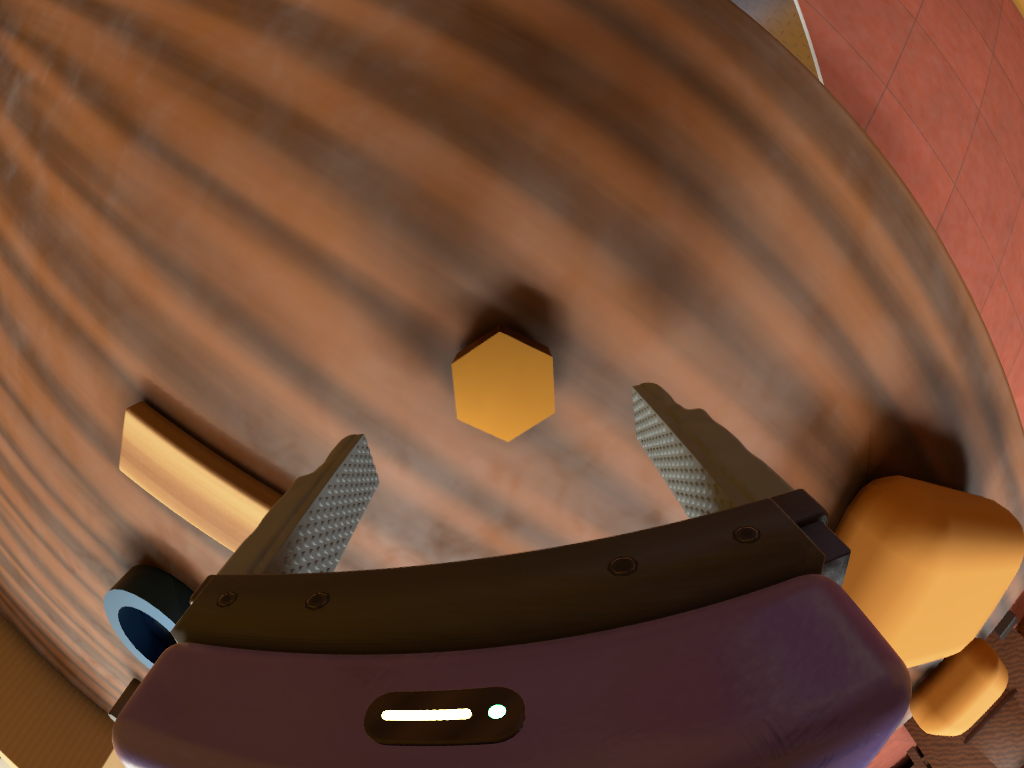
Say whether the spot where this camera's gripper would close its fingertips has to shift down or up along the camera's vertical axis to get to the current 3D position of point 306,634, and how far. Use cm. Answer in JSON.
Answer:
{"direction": "down", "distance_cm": 1.7}

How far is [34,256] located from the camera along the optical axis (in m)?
0.189

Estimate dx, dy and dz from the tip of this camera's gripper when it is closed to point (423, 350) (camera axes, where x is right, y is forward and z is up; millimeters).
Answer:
(-38, 30, 38)

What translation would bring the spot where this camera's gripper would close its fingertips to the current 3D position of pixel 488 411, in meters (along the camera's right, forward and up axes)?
(-0.006, 0.016, 0.010)

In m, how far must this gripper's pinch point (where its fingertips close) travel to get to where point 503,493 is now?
0.063

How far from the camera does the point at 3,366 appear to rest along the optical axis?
0.210m

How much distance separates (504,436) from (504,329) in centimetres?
4.8

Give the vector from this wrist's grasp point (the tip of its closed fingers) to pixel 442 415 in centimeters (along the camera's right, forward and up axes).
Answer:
(-3.0, 3.9, 0.6)

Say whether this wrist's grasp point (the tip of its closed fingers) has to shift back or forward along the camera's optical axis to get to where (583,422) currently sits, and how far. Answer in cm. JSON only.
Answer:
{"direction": "forward", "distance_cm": 4.1}

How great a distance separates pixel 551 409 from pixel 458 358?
46mm

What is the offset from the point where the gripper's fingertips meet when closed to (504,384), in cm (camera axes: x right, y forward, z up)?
(0.1, 1.3, 2.2)

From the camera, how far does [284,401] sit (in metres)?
0.221

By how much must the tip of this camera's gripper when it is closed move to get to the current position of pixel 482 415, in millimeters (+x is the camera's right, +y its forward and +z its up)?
(-8, 16, 8)

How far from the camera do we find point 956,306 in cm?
20.9

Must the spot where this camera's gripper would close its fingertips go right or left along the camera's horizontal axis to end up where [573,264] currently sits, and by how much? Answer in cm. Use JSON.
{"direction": "right", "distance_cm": 3.3}

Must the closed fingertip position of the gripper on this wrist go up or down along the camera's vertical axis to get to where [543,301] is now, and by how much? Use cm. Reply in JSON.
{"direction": "up", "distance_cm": 6.0}

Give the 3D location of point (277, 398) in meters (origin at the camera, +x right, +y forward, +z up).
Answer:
(-0.124, 0.220, -0.008)

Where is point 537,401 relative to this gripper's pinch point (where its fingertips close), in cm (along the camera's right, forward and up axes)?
(1.6, 1.5, 1.4)

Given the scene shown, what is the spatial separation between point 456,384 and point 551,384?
4.1 cm

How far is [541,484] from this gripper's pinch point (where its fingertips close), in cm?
6.2
